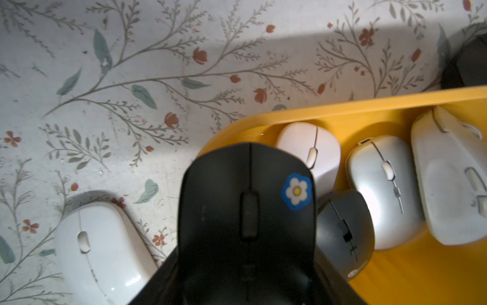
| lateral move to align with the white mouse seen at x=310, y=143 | Right: 5 centimetres |
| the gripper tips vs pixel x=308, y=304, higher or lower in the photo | Higher |
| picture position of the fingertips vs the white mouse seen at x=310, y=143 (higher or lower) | Lower |
